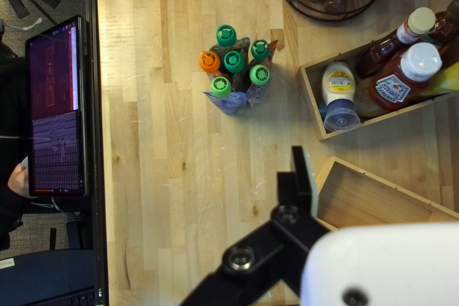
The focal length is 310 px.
I need the width of the ketchup bottle at [401, 82]. I need it in centimetres. 7.1 cm
Which lies at the greater depth: the shallow wooden box at [311, 70] or the ketchup bottle at [401, 82]? The shallow wooden box
The ketchup bottle at [401, 82] from the light green cap at [220, 86], distance? I need it in centimetres. 28.8 cm
